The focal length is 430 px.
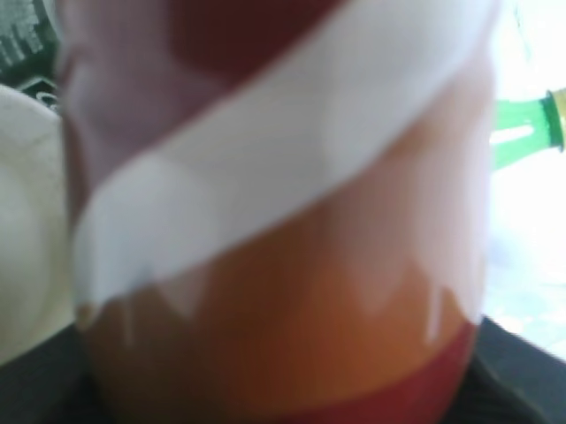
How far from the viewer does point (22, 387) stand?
6.4 cm

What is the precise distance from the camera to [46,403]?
60 millimetres

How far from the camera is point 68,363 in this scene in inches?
2.80

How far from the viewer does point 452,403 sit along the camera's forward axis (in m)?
0.066

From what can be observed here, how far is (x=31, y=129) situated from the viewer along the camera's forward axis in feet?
0.393

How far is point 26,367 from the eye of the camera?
7.0 centimetres

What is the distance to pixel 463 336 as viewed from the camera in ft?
0.254

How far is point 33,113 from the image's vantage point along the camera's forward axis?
0.376ft

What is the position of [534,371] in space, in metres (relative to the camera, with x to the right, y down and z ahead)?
(0.038, 0.027, 0.066)

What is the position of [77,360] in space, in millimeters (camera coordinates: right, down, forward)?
(-34, 27, 72)

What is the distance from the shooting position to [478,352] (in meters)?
0.072
